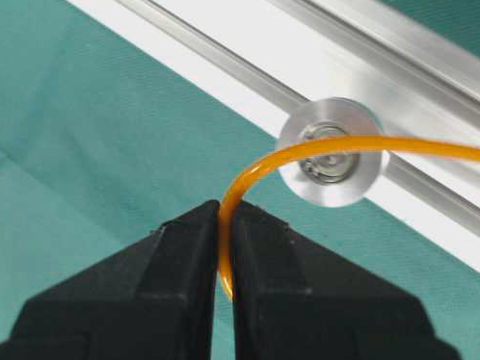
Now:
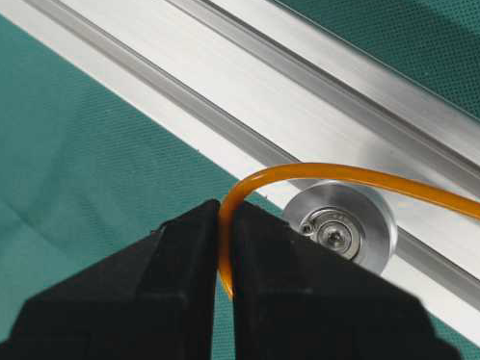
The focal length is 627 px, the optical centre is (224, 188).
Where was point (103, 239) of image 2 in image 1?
[88, 171]
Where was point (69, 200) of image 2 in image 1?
[54, 135]
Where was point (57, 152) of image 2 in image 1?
[41, 88]
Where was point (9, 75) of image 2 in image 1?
out of view
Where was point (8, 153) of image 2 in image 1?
out of view
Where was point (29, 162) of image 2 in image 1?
[13, 98]
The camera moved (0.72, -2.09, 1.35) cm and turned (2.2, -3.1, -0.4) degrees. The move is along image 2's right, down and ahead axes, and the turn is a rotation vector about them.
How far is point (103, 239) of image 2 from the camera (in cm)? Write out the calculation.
Same point in image 1: (88, 171)
Lens distortion: small
Corrected for the turn = (88, 171) rotated by (-2.2, 3.1, 0.4) degrees = (123, 194)
Parallax in y = 194 - 239 = -45 px
Pixels from centre = 194 - 188 = 6 px
Depth = (focal length · move down - pixels from centre · move ahead) / parallax = (627 · (-2.09) - 6 · 1.35) / (-45) = (-1310.43 - 8.1) / (-45) = -1318.53 / (-45) = 29.3 cm
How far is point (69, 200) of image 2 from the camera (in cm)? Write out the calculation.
Same point in image 1: (54, 135)
Lens distortion: small
Corrected for the turn = (54, 135) rotated by (-2.2, 3.1, 0.4) degrees = (91, 159)
Parallax in y = 159 - 200 = -41 px
Pixels from centre = 159 - 188 = -29 px
Depth = (focal length · move down - pixels from centre · move ahead) / parallax = (627 · (-2.09) - (-29) · 1.35) / (-41) = (-1310.43 - (-39.15)) / (-41) = -1271.28 / (-41) = 31.0 cm
